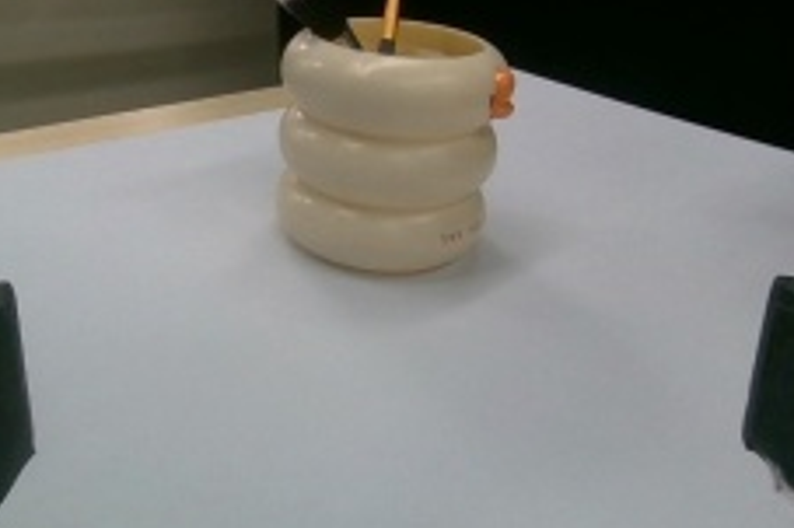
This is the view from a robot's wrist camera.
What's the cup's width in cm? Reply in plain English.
I'd say 9.6 centimetres.

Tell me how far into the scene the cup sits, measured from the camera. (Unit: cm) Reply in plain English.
Approximately 31.4 centimetres.

